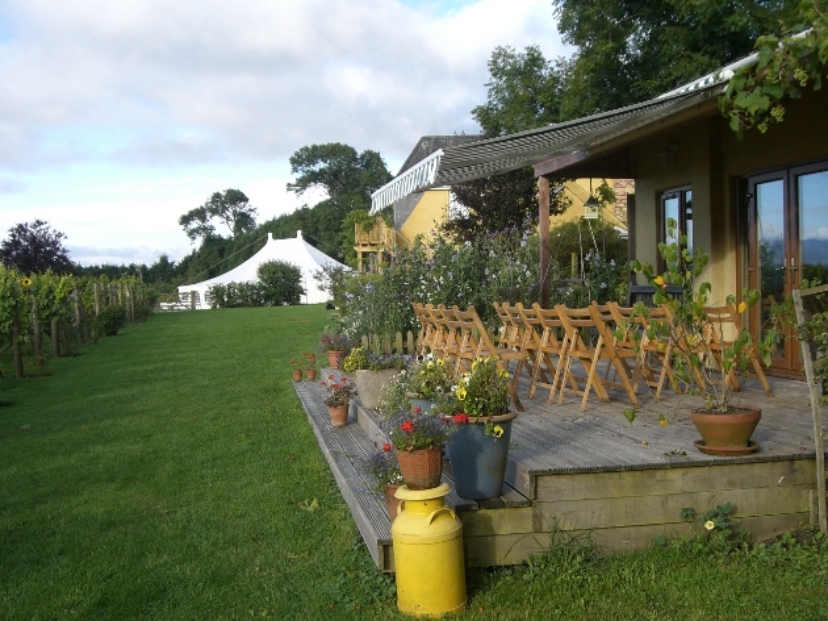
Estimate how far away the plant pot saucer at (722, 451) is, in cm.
396.5
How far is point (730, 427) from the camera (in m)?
3.963
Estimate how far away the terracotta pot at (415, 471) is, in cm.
349.0
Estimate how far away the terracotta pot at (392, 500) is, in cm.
371.4
